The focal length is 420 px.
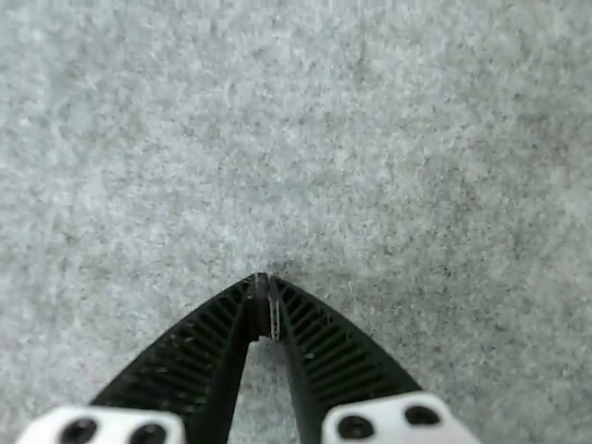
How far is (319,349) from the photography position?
94mm

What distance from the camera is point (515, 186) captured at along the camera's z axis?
0.13 metres

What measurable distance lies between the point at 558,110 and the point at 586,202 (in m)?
0.03

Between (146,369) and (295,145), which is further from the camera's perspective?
(295,145)

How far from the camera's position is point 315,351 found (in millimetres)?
93

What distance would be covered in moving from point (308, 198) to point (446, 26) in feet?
0.22

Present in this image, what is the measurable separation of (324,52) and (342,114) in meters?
0.02

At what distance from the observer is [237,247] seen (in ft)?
0.43

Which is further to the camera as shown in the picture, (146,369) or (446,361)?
(446,361)

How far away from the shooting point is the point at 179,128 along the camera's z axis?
0.439 ft

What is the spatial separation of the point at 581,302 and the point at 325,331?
8.2cm

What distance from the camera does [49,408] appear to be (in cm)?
13.0

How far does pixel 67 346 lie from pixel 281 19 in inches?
4.82

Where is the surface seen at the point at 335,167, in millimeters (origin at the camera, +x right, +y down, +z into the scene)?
(15, -15, 130)

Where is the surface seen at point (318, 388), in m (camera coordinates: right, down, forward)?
(0.007, 0.034, 0.083)

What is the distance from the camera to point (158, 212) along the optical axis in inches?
5.21

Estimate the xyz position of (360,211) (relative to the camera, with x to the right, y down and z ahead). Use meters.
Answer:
(0.023, -0.002, 0.129)

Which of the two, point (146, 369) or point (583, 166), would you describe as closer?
point (146, 369)

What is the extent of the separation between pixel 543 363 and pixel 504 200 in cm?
4.9

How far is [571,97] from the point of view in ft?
0.42

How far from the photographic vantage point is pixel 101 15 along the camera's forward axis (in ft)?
0.45
